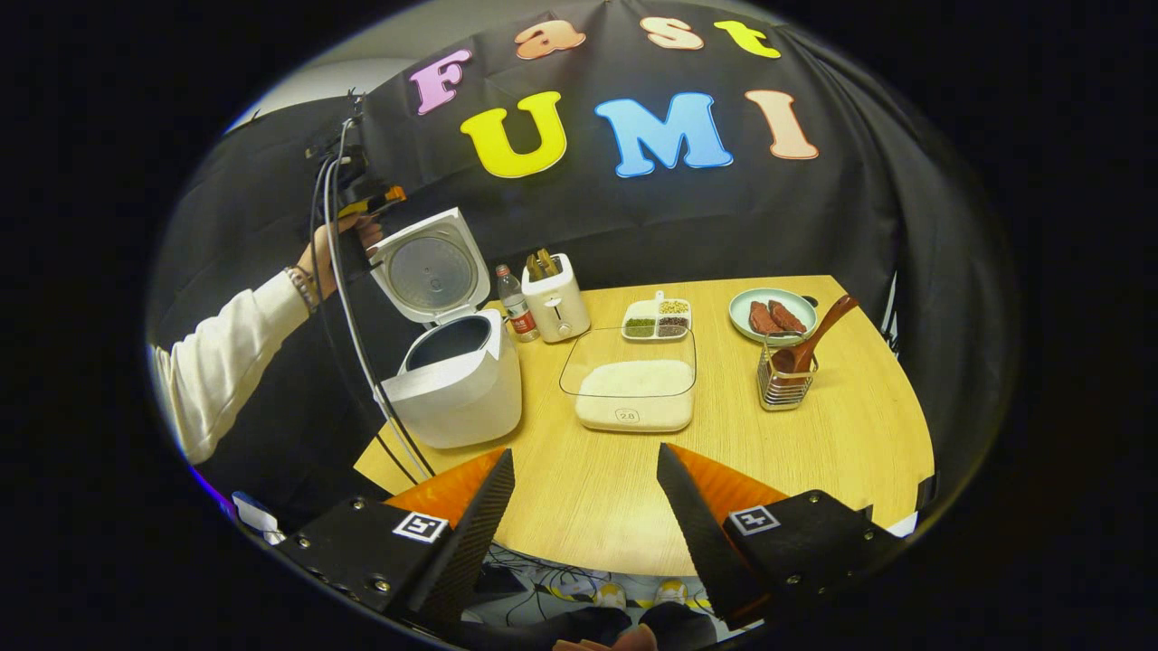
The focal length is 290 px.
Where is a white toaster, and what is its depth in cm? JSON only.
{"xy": [556, 306], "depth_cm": 60.6}
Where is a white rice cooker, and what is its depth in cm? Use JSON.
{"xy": [452, 390], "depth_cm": 36.5}
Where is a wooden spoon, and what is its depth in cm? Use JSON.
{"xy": [793, 358], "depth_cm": 31.7}
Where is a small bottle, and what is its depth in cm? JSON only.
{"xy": [512, 297], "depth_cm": 63.1}
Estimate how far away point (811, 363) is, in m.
0.305
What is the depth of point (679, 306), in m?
0.650
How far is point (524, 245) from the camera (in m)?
0.864
